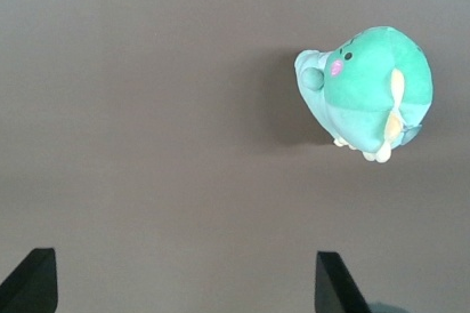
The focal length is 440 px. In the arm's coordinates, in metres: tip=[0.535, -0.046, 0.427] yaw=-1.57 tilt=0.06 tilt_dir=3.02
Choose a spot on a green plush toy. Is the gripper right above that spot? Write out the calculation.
Green plush toy: at (367, 90)
Spot straight below the gripper: (210, 89)
Error right in the picture ≈ 0.151 m
Error up in the picture ≈ 0.025 m
Picture right, in the arm's axes = (cos(yaw), sin(yaw)) = (cos(-1.57), sin(-1.57)) = (0.001, -1.000)
Picture up, in the arm's axes = (-sin(yaw), cos(yaw)) = (1.000, 0.001)
Move = error right · picture right + error up · picture up = 0.151 · (0.001, -1.000) + 0.025 · (1.000, 0.001) = (0.025, -0.151) m
Goal = tip + move = (0.535, -0.046) + (0.025, -0.151) = (0.560, -0.197) m
Length of the move = √(0.025² + (-0.151)²) = 0.153 m
Lined up (within 0.02 m)? 0.153 ≥ 0.02, so no
